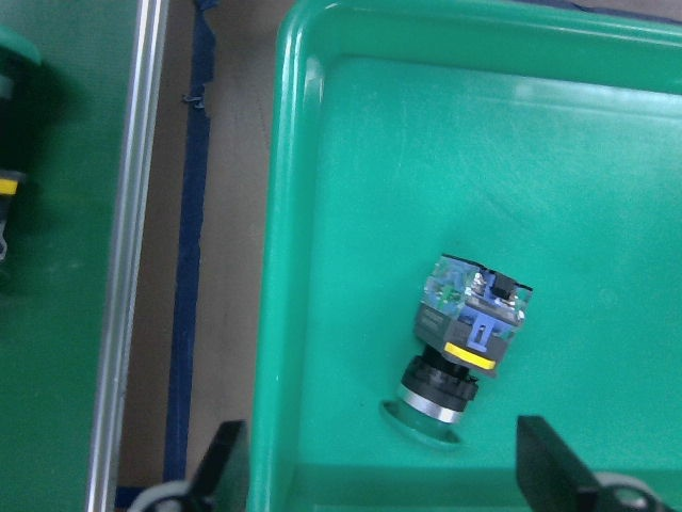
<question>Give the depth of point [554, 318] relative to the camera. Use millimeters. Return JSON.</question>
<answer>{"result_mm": 249}</answer>
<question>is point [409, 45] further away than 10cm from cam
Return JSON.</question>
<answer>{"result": true}</answer>
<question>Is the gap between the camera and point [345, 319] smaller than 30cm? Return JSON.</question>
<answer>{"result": true}</answer>
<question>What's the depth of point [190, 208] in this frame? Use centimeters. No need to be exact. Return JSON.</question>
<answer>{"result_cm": 23}</answer>
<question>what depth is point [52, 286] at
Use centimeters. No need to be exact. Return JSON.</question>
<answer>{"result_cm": 16}</answer>
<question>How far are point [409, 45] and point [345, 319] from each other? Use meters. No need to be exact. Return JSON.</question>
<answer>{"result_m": 0.13}</answer>
